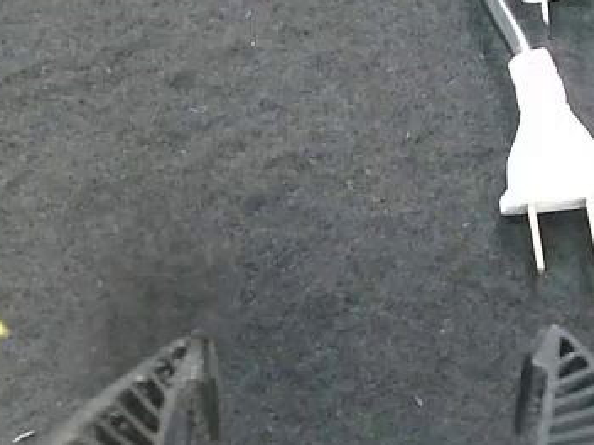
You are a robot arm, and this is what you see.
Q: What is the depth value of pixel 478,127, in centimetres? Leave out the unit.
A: 18.8
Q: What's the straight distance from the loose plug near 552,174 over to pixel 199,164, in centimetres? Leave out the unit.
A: 8.0
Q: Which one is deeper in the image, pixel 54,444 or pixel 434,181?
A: pixel 434,181
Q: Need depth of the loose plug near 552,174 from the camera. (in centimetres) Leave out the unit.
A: 17.1
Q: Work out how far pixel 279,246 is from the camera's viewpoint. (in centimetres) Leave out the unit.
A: 17.3
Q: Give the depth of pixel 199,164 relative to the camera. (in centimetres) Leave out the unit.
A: 17.9
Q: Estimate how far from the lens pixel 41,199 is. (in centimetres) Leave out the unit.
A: 17.3
